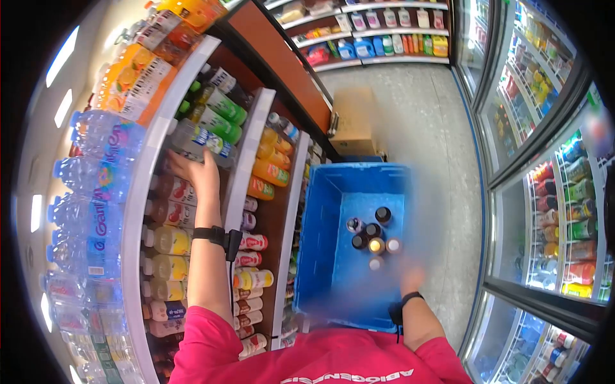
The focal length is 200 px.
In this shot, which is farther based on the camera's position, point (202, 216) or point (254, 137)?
point (254, 137)

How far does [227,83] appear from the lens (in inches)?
16.95

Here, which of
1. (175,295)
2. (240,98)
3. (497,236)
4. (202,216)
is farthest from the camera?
(497,236)

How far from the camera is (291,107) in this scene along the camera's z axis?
68.4cm

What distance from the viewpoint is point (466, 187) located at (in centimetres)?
116.9

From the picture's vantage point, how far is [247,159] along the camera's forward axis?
0.513 meters

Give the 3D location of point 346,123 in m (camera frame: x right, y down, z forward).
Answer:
(0.135, -0.442, 0.931)

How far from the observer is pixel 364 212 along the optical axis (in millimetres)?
946

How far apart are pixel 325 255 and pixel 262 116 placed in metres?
0.650

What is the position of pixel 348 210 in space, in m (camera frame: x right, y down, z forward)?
(0.147, -0.001, 1.005)

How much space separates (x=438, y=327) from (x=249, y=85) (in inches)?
33.78

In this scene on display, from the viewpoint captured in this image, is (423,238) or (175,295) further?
(423,238)

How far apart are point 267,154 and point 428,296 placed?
1.309 metres

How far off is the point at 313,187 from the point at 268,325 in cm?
62.0

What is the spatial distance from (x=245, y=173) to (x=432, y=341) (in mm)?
594

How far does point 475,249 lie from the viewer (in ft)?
3.455

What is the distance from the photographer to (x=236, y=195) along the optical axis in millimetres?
499

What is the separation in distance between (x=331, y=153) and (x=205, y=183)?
0.824 meters

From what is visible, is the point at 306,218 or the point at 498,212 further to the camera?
the point at 498,212

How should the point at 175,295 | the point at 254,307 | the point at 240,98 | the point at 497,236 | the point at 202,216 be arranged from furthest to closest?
1. the point at 497,236
2. the point at 254,307
3. the point at 240,98
4. the point at 175,295
5. the point at 202,216

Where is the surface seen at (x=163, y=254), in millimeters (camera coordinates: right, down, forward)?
(-371, 104, 351)

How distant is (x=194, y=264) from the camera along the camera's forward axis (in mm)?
305

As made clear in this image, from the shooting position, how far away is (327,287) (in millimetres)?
929
